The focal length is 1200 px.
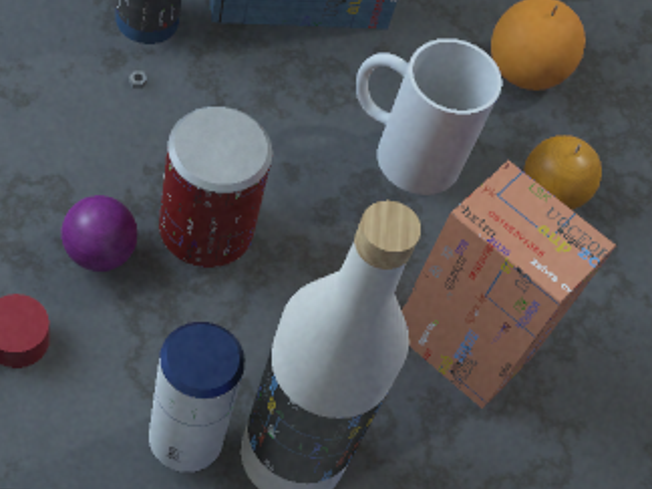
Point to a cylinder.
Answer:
[17,331]

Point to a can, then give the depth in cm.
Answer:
(194, 395), 72.2 cm

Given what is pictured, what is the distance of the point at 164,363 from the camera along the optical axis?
728 millimetres

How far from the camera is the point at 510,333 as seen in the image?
82.2cm

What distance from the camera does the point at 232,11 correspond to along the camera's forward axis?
104.4 centimetres

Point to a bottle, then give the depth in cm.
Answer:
(333, 363), 67.0 cm

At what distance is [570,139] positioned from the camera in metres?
0.985

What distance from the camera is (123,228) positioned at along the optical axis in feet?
2.856

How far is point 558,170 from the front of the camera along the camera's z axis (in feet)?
3.181

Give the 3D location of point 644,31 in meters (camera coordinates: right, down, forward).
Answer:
(0.284, -0.189, 1.137)

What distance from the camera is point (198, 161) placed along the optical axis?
0.839 metres

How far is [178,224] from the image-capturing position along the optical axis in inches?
34.77

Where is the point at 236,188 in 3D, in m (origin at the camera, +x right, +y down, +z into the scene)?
(-0.062, -0.039, 0.836)
